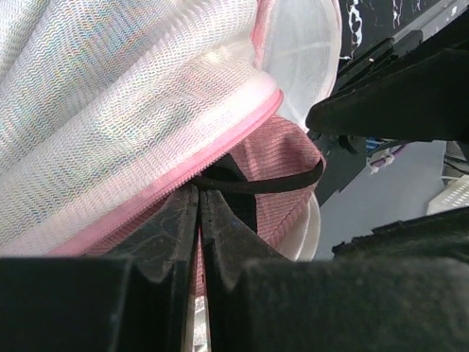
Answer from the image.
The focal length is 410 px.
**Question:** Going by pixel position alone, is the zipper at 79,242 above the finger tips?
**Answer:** no

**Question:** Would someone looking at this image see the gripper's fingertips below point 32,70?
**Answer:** yes

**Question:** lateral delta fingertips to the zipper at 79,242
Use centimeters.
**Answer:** 3.4 to the left

